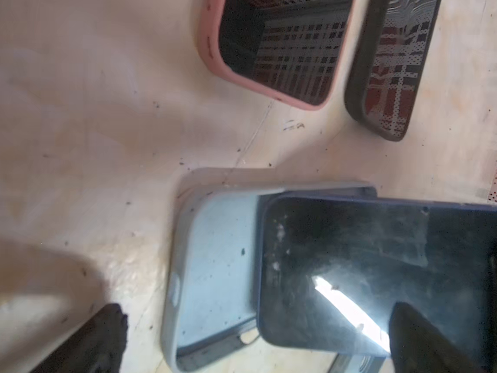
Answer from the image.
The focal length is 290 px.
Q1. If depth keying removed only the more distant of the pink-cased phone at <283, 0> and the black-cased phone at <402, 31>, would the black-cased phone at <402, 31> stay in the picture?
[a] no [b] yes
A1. [a] no

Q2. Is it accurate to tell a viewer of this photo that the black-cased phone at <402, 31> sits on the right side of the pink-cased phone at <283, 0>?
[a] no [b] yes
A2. [b] yes

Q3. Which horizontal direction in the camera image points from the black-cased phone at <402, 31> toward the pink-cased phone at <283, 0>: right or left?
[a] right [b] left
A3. [b] left

